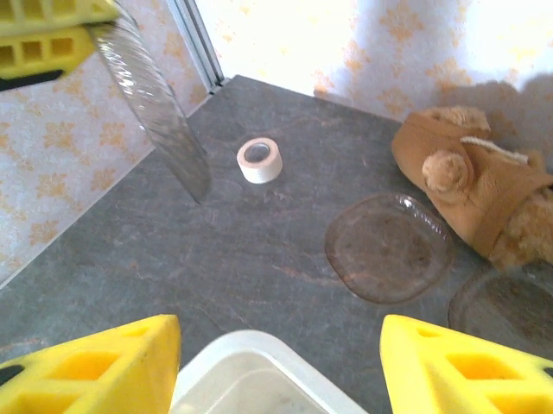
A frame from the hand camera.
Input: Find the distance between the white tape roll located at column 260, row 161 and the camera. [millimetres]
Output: I'd say 542 mm.
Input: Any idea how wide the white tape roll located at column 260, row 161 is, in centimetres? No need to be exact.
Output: Somewhere near 6 cm.
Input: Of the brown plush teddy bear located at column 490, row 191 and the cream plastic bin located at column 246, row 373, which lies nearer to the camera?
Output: The cream plastic bin, I think.
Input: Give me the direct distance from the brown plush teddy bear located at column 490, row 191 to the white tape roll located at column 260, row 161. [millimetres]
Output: That's roughly 322 mm.
